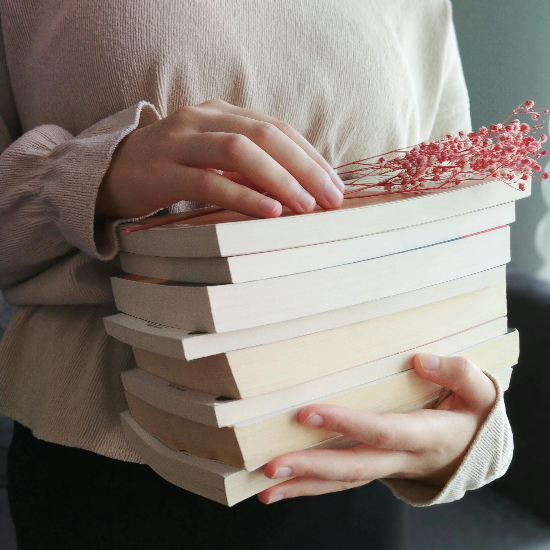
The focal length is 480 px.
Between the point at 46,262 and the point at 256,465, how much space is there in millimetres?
384

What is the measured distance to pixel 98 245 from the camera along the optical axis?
0.51 metres

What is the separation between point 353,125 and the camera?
67 centimetres

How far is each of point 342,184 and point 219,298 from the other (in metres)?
0.16

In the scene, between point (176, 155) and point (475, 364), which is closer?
point (176, 155)

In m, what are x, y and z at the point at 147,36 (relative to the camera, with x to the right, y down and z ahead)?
(-0.14, -0.27, 0.54)

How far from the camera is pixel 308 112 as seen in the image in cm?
64

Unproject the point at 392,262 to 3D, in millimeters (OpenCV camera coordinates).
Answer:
(99, -11, 409)

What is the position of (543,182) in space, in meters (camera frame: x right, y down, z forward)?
(0.61, -0.21, 1.11)

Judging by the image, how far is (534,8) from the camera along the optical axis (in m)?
0.90

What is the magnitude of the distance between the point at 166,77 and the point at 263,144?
219 millimetres

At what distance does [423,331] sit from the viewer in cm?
46

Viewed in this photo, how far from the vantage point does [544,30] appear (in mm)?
900

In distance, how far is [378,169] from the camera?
52 centimetres

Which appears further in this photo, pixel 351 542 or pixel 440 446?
pixel 351 542

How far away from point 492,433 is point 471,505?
2.51 feet

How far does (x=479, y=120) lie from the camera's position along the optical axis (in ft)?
3.06

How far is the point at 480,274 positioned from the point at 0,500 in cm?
131

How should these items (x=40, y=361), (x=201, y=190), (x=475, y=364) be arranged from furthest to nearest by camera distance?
(x=40, y=361)
(x=475, y=364)
(x=201, y=190)

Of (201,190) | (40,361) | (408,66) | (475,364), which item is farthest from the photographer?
(408,66)

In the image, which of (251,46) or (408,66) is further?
(408,66)

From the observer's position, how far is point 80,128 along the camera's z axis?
24.0 inches

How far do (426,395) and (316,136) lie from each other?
37cm
